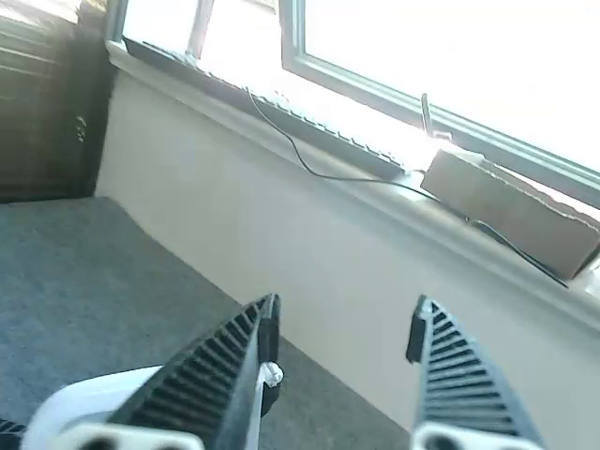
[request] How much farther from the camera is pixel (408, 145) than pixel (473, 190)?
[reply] 467mm
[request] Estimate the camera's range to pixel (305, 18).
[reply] 989mm
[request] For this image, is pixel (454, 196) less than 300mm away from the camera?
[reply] No
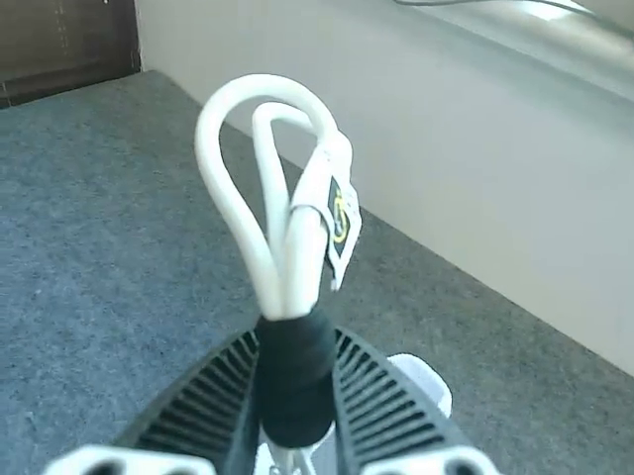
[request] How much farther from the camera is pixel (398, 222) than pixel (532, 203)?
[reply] 111mm
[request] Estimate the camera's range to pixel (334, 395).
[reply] 102mm
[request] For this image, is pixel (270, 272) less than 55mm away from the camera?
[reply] No
